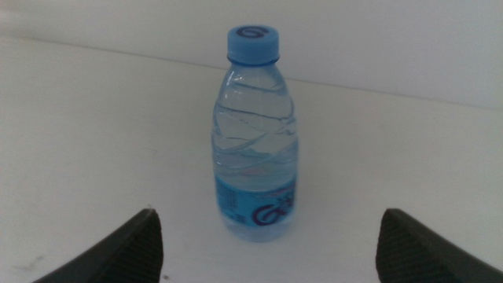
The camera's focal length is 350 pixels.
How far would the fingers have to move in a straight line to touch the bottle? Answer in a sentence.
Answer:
The bottle sits 118 mm from the gripper's fingertips.
